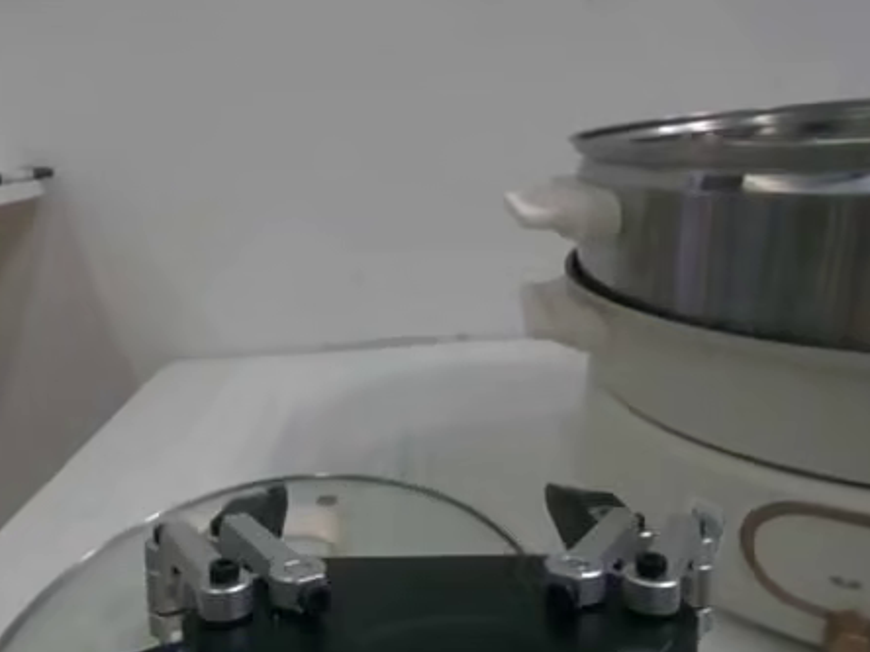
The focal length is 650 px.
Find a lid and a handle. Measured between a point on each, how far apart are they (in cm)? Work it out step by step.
Lid: at (841, 141), depth ≈ 21.4 cm
Handle: at (567, 206), depth ≈ 30.0 cm
Gap in the image plane ≈ 6.7 cm
Depth gap = 30.0 - 21.4 = 8.6 cm
Distance = √(gap in the image plane² + depth gap²) = √(6.7² + 8.6²) = 10.9 cm
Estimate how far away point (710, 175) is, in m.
0.246
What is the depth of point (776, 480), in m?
0.261
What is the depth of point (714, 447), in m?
0.280
